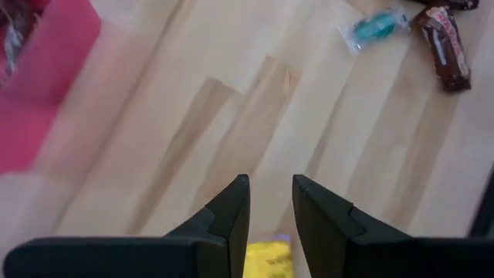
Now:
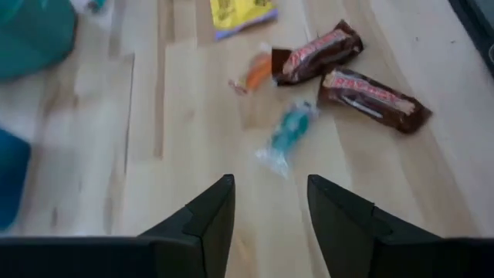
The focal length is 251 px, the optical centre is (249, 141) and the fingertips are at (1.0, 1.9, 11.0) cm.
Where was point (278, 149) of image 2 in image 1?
[357, 36]
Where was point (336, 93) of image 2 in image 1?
[432, 24]
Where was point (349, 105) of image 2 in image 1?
[430, 42]
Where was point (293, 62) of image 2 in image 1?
out of view
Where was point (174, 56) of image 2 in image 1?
out of view
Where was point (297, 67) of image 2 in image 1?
out of view
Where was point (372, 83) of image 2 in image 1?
[458, 37]
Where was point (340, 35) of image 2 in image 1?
out of view
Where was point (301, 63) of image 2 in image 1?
out of view
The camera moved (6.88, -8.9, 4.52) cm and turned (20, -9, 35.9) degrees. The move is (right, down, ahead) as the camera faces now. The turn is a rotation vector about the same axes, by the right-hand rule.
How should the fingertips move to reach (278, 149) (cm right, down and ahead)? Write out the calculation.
Match in image 1: (357, 36)
Lens distortion: small
Without the rotation = (357, 36) rotated by (-20, 9, -35.9) degrees = (335, 70)
Shift in y = 70 - 149 = -79 px
Pixels from centre = 70 - 141 = -71 px
Depth = (focal length * move down - pixels from centre * move ahead) / shift = (251 * (-8.9) - (-71) * 4.52) / (-79) = (-2233.9 - (-320.92)) / (-79) = -1912.98 / (-79) = 24.2 cm
Right of the camera = (x - centre x) * depth / focal length = (278 - 249) * 24.2 / 251 = 2.8 cm
Down from the camera = (y - centre y) * depth / focal length = (149 - 141) * 24.2 / 251 = 0.8 cm
From the fingertips = (right, down, depth) - fingertips = (2.8, 0.8, 24.2) - (1.0, 1.9, 11.0) = (1.8, -1.1, 13.2) cm
Is that point where the fingertips would close? no
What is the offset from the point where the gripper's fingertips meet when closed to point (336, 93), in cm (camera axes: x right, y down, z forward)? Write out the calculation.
Match in image 1: (432, 24)
Lens distortion: small
Without the rotation = (432, 24) rotated by (-20, 9, -35.9) degrees = (384, 20)
Shift in y = 20 - 93 = -73 px
Pixels from centre = 20 - 141 = -121 px
Depth = (focal length * move down - pixels from centre * move ahead) / shift = (251 * (-8.9) - (-121) * 4.52) / (-73) = (-2233.9 - (-546.92)) / (-73) = -1686.98 / (-73) = 23.1 cm
Right of the camera = (x - centre x) * depth / focal length = (336 - 249) * 23.1 / 251 = 8.0 cm
Down from the camera = (y - centre y) * depth / focal length = (93 - 141) * 23.1 / 251 = -4.4 cm
From the fingertips = (right, down, depth) - fingertips = (8.0, -4.4, 23.1) - (1.0, 1.9, 11.0) = (7.0, -6.3, 12.1) cm
Is that point where the fingertips would close? no
